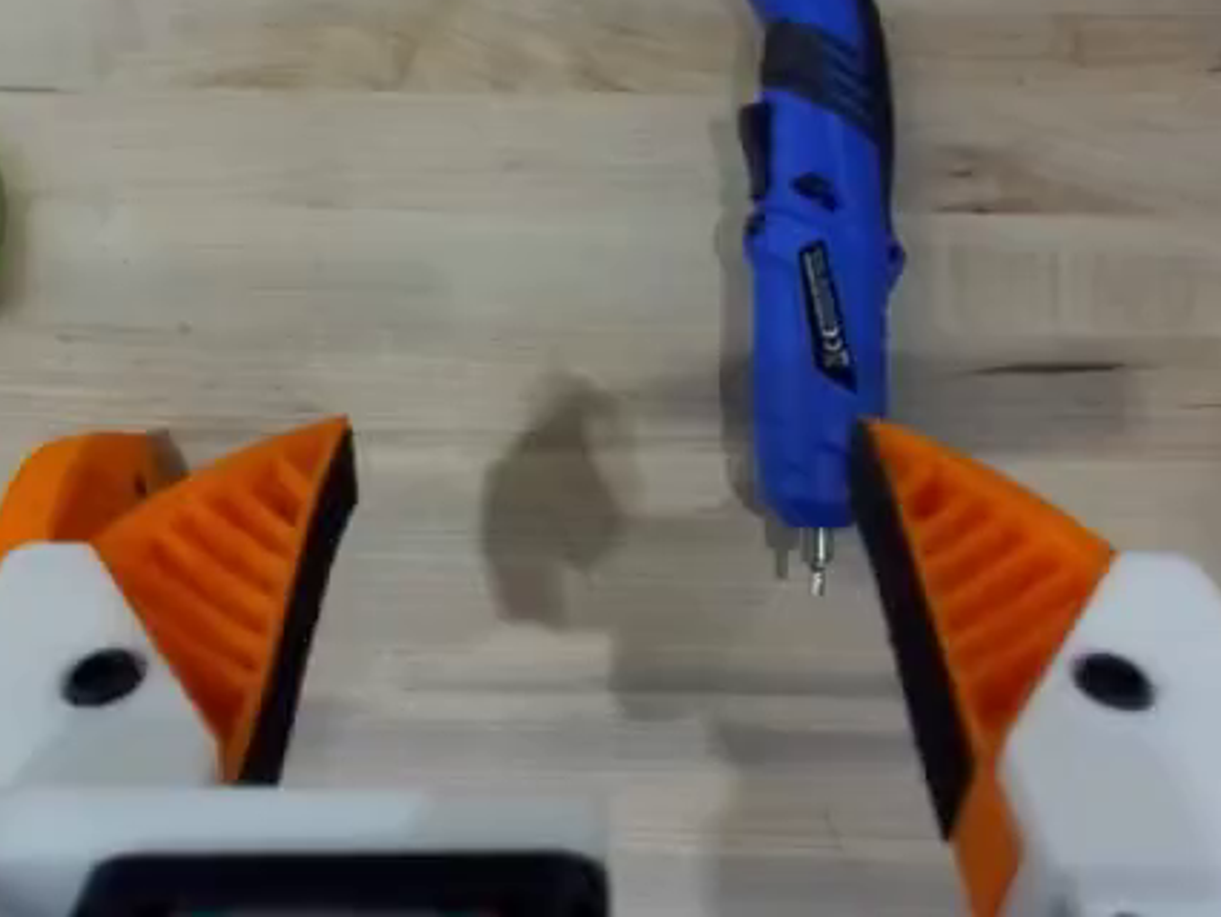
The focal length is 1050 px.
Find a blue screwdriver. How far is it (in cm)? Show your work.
Position in the image: (821, 245)
Edges: (754, 273), (900, 268)
Size in the image = √((900 - 754)² + (273 - 268)²) = 146 px
Actual size ≈ 5.2 cm
Distance from the camera = focal length × actual size / size in the image = 1050 × 5.2 / 146 = 37.4 cm
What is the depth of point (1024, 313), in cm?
39.5
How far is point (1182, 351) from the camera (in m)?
0.39
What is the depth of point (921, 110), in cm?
40.0
